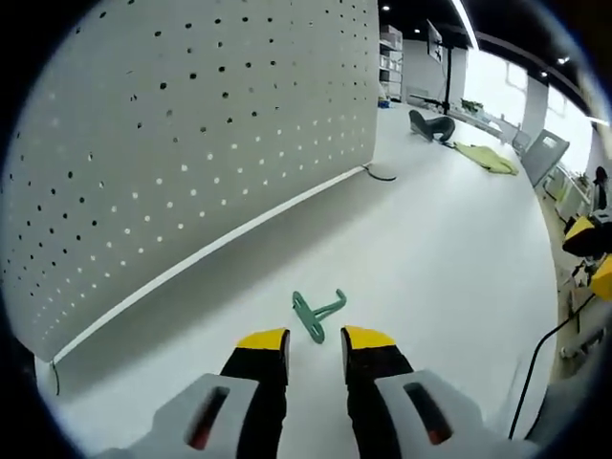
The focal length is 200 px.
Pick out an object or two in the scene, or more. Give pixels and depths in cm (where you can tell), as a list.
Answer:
- white pegboard mounting plate (182, 143): 13.1 cm
- small green hook (316, 314): 15.4 cm
- black cable (529, 377)
- yellow-green cloth (488, 158)
- white table (449, 249): 19.6 cm

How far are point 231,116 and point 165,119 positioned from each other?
6.1 cm

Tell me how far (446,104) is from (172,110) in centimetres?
199.9

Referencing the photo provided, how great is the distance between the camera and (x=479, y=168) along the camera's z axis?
0.379 meters

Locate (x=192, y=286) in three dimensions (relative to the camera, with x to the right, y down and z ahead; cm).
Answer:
(-12.0, 5.3, 17.4)

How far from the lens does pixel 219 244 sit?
215 millimetres

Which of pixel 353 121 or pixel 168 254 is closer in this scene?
pixel 168 254

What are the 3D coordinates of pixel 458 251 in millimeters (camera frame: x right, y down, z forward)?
(173, 21, 191)

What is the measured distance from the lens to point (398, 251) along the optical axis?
19.9 centimetres

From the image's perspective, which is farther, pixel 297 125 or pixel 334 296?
pixel 297 125

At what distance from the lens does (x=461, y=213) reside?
0.797ft

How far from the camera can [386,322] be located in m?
0.145

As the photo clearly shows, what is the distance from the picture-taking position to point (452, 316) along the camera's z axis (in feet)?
0.453

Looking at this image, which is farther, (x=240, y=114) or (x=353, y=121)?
(x=353, y=121)

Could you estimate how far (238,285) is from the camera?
177 millimetres

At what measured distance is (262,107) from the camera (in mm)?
163

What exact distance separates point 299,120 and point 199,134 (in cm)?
11.1

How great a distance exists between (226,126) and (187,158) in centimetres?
4.4
